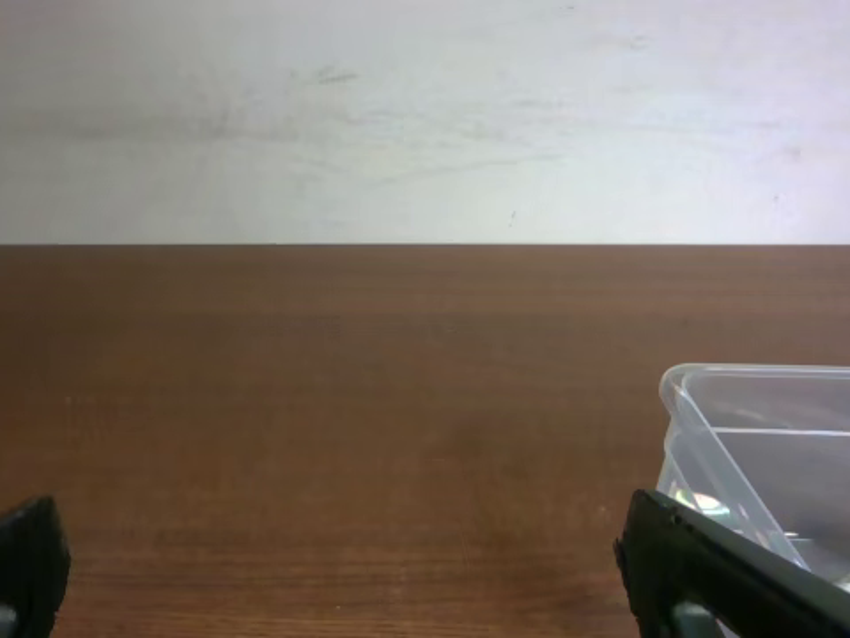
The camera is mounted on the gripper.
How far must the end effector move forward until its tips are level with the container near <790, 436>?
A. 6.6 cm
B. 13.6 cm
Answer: B. 13.6 cm
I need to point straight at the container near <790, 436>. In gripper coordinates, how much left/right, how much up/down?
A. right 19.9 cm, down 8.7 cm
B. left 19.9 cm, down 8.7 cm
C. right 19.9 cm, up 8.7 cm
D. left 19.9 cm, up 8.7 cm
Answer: A. right 19.9 cm, down 8.7 cm
